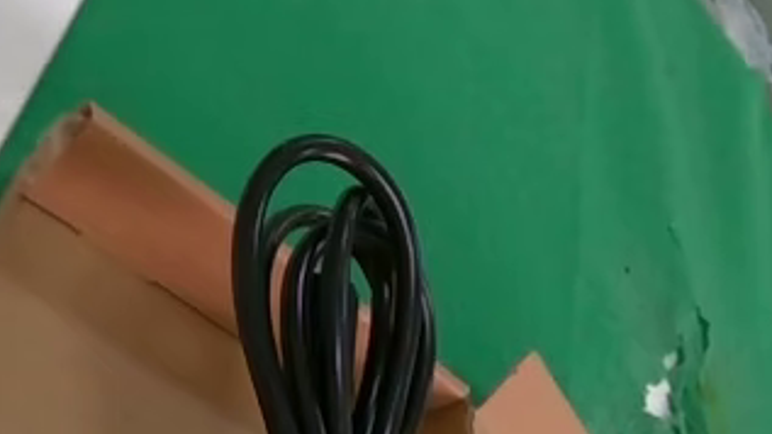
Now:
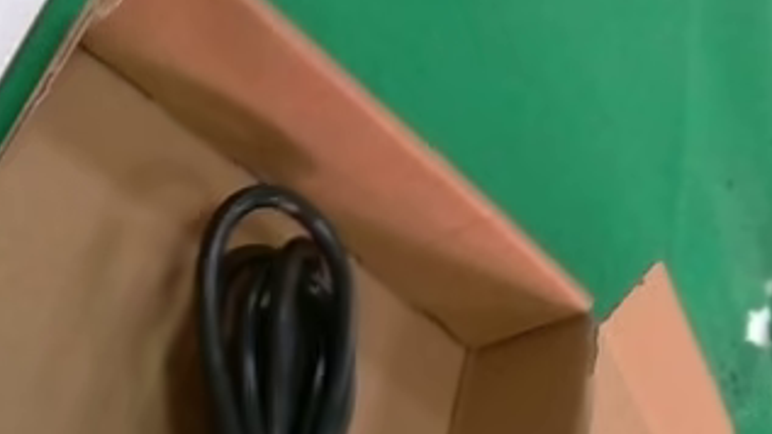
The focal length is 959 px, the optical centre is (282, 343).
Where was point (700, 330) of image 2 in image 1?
[586, 406]
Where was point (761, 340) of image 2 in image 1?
[658, 410]
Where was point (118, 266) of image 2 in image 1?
[54, 379]
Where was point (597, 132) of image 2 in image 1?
[494, 233]
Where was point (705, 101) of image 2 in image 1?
[599, 197]
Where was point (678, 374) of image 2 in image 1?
out of view
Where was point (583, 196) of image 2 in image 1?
[481, 291]
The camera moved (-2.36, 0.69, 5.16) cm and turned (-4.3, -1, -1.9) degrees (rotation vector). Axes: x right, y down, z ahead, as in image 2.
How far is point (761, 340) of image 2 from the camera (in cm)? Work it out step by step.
Same point in image 1: (658, 410)
Lens distortion: small
With the camera's turn undone = (658, 410) rotated by (4.3, 1, 1.9) degrees = (675, 351)
Disparity in x = 675 - 761 = -86 px
Pixels from centre = 675 - 282 = 393 px
Depth = (focal length * move right - pixels from centre * move ahead) / disparity = (959 * (-2.36) - 393 * 5.16) / (-86) = (-2263.24 - 2027.88) / (-86) = -4291.12 / (-86) = 49.9 cm
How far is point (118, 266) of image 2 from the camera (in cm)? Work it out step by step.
Same point in image 1: (54, 379)
Lens distortion: small
With the camera's turn undone = (54, 379) rotated by (4.3, 1, 1.9) degrees = (72, 300)
Disparity in x = 72 - 118 = -46 px
Pixels from centre = 72 - 282 = -210 px
Depth = (focal length * move right - pixels from centre * move ahead) / disparity = (959 * (-2.36) - (-210) * 5.16) / (-46) = (-2263.24 - (-1083.6)) / (-46) = -1179.64 / (-46) = 25.6 cm
